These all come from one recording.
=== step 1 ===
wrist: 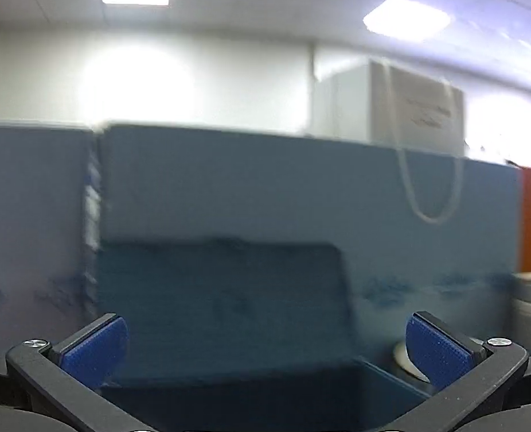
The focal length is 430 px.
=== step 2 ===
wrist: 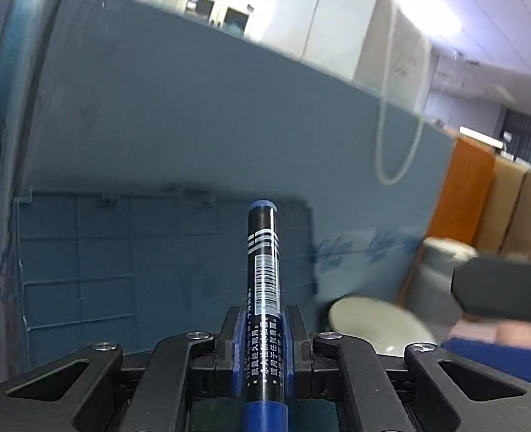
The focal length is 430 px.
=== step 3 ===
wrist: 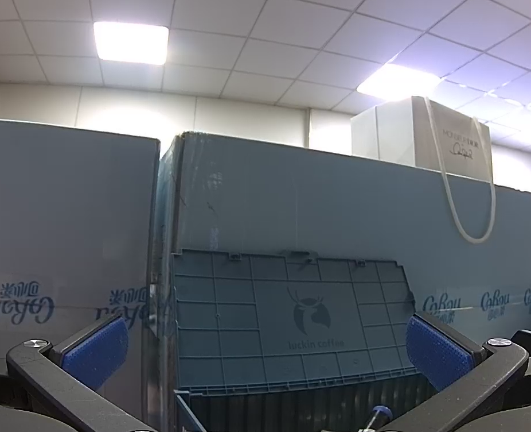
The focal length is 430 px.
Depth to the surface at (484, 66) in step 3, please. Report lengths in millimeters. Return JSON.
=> {"value_mm": 3162}
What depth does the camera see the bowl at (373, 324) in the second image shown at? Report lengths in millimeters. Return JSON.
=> {"value_mm": 384}
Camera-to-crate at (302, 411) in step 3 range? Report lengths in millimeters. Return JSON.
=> {"value_mm": 269}
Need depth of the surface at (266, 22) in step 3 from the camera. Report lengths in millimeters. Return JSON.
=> {"value_mm": 2840}
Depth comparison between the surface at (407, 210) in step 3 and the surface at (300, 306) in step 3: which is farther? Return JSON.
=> {"value": "surface at (407, 210) in step 3"}
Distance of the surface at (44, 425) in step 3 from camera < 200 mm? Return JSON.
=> {"value": true}
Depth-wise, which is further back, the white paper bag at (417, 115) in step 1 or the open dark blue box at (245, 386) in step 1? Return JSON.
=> {"value": "white paper bag"}
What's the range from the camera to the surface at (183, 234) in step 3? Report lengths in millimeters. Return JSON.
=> {"value_mm": 306}
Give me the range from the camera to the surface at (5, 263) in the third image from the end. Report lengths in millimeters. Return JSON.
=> {"value_mm": 300}
